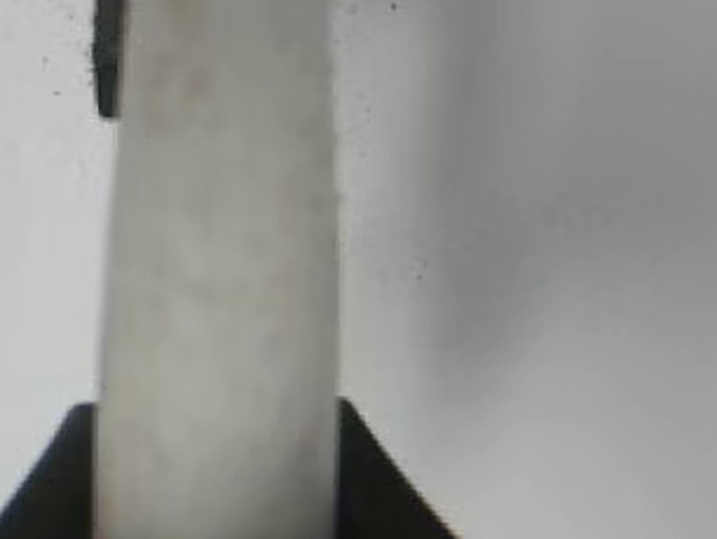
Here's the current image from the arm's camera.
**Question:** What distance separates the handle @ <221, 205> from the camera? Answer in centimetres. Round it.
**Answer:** 9 centimetres

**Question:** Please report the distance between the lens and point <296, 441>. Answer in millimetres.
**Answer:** 91 millimetres

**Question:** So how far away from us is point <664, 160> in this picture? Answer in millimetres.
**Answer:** 246 millimetres

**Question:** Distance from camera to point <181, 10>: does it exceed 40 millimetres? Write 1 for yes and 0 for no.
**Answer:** 1

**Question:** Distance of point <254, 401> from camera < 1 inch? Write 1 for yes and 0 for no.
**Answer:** 0

